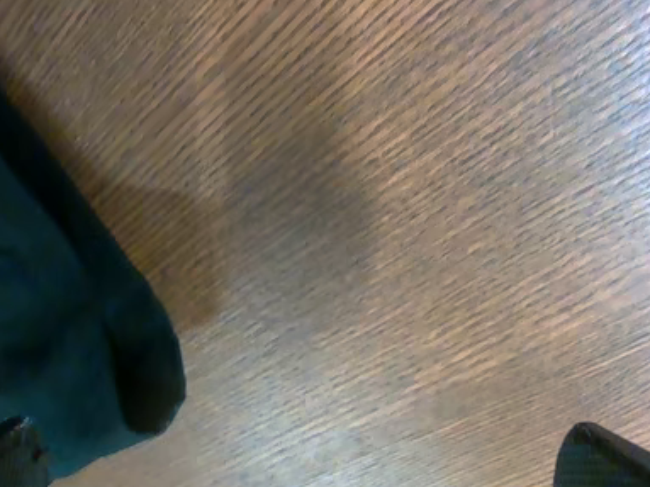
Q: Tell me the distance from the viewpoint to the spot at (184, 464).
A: The range from the camera to the spot at (184, 464) is 8.1 inches.
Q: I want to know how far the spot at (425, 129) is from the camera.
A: The estimated depth of the spot at (425, 129) from the camera is 5.3 inches.
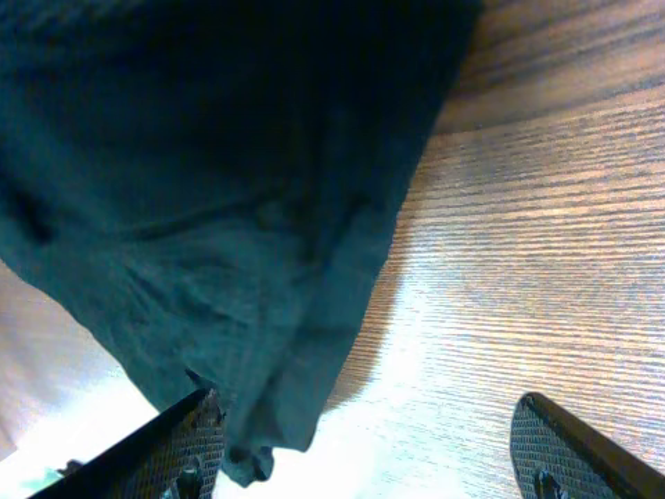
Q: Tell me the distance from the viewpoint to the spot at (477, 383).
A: The range from the camera to the spot at (477, 383) is 6.5 inches.
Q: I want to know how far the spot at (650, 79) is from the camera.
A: The estimated depth of the spot at (650, 79) from the camera is 3.8 inches.
